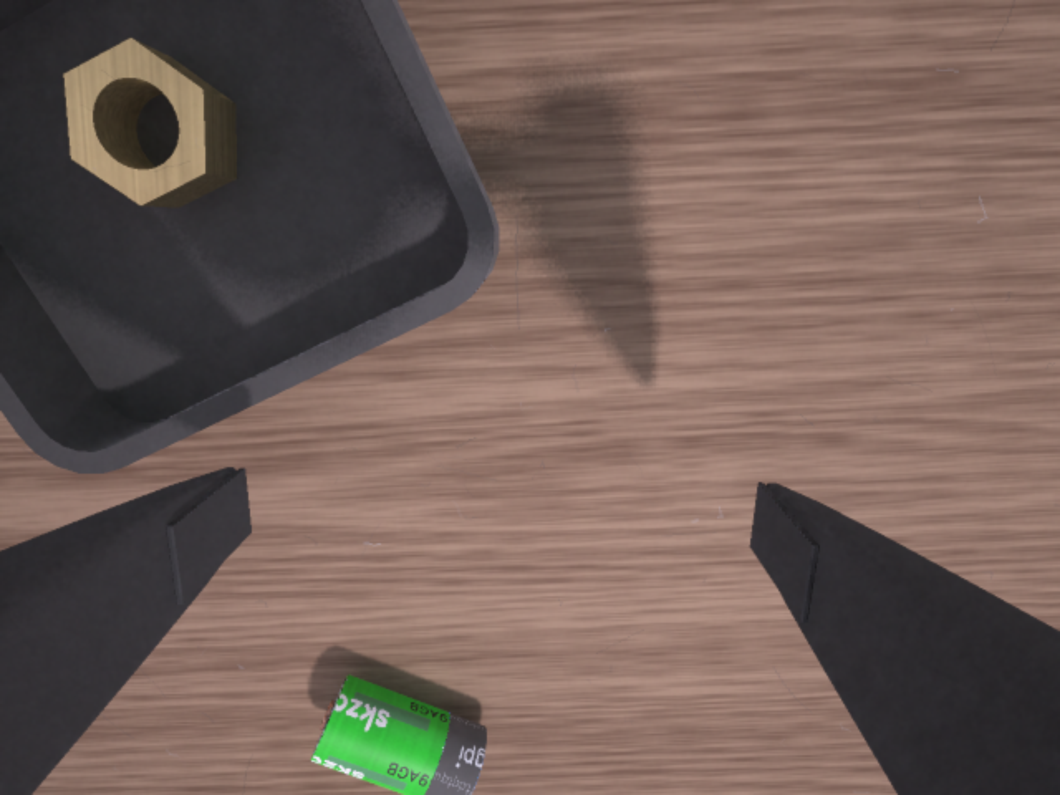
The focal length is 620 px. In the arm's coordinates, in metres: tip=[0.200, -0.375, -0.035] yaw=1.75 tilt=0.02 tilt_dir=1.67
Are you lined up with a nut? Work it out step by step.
Nut: at (115, 116)
Spot straight below the gripper: (508, 429)
Offset right in the picture ~ -0.099 m
Offset up in the picture ~ 0.083 m
Picture right, in the arm's axes = (cos(yaw), sin(yaw)) = (cos(1.75), sin(1.75)) = (-0.178, 0.984)
Picture up, in the arm's axes = (-sin(yaw), cos(yaw)) = (-0.984, -0.178)
Move = offset right * picture right + offset up * picture up = -0.099 * (-0.178, 0.984) + 0.083 * (-0.984, -0.178) = (-0.064, -0.112) m
Goal = tip + move = (0.200, -0.375) + (-0.064, -0.112) = (0.136, -0.487) m
Distance to move = sqrt((-0.064)**2 + (-0.112)**2) = 0.129 m
Lined up (within 0.02 m)? 0.129 >= 0.02, so no
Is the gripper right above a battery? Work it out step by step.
Battery: at (399, 742)
Spot straight below the gripper: (508, 429)
Offset right in the picture ~ -0.031 m
Offset up in the picture ~ -0.095 m
Picture right, in the arm's axes = (cos(yaw), sin(yaw)) = (cos(1.75), sin(1.75)) = (-0.178, 0.984)
Picture up, in the arm's axes = (-sin(yaw), cos(yaw)) = (-0.984, -0.178)
Move = offset right * picture right + offset up * picture up = -0.031 * (-0.178, 0.984) + (-0.095) * (-0.984, -0.178) = (0.099, -0.014) m
Goal = tip + move = (0.200, -0.375) + (0.099, -0.014) = (0.299, -0.389) m
Distance to move = sqrt(0.099**2 + (-0.014)**2) = 0.100 m
Lined up (within 0.02 m)? 0.100 >= 0.02, so no
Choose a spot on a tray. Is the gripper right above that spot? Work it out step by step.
Tray: at (239, 252)
Spot straight below the gripper: (508, 429)
Offset right in the picture ~ -0.075 m
Offset up in the picture ~ 0.050 m
Picture right, in the arm's axes = (cos(yaw), sin(yaw)) = (cos(1.75), sin(1.75)) = (-0.178, 0.984)
Picture up, in the arm's axes = (-sin(yaw), cos(yaw)) = (-0.984, -0.178)
Move = offset right * picture right + offset up * picture up = -0.075 * (-0.178, 0.984) + 0.050 * (-0.984, -0.178) = (-0.036, -0.083) m
Goal = tip + move = (0.200, -0.375) + (-0.036, -0.083) = (0.164, -0.458) m
Distance to move = sqrt((-0.036)**2 + (-0.083)**2) = 0.090 m
Lined up (within 0.02 m)? 0.090 >= 0.02, so no
